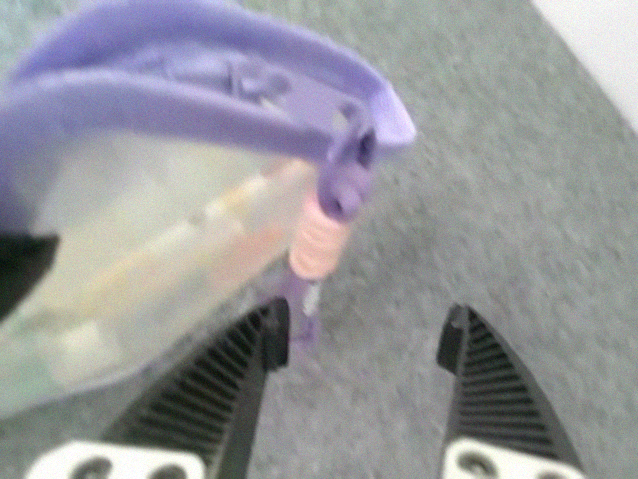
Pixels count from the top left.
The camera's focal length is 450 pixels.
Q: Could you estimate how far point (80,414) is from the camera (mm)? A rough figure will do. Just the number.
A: 276
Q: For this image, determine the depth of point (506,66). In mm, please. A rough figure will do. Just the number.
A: 372
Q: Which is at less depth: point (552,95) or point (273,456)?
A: point (273,456)
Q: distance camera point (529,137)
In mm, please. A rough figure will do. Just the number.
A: 363
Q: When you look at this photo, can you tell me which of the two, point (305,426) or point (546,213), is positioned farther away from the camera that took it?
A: point (546,213)
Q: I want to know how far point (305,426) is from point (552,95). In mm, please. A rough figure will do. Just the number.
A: 324
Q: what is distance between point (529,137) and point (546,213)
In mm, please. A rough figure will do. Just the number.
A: 63
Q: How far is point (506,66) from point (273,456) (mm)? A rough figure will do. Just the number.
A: 345
